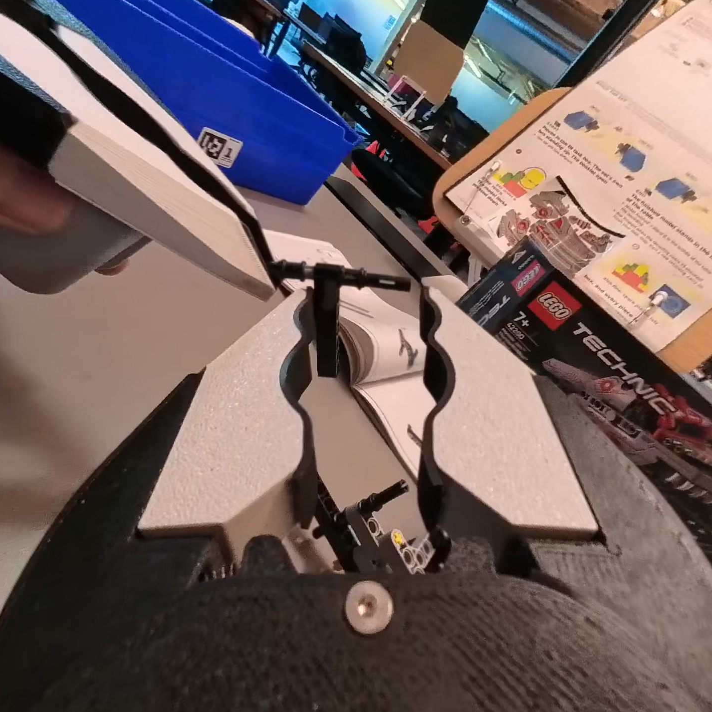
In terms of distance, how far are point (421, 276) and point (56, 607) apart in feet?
1.80

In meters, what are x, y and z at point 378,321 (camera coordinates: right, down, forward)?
(0.018, -0.028, 0.316)

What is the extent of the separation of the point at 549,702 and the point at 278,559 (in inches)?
1.41

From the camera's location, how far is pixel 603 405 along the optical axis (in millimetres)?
315

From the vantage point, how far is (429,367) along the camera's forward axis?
10.8 cm

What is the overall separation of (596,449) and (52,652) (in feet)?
0.28

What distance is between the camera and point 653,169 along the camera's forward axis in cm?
42.4

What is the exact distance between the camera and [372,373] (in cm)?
28.2

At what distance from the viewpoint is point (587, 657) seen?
0.156ft

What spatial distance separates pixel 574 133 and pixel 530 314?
0.28 m

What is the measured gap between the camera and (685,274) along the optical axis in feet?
1.31

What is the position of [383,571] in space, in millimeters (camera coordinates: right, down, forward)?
(12, 88, 173)

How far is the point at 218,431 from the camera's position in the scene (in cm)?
8.0

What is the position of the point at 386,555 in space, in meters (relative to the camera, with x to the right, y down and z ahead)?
(0.013, 0.079, 0.167)

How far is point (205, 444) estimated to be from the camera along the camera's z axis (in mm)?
78

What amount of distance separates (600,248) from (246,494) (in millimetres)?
463

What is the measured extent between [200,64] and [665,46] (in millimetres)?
542

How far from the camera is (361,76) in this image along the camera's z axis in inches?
160.03
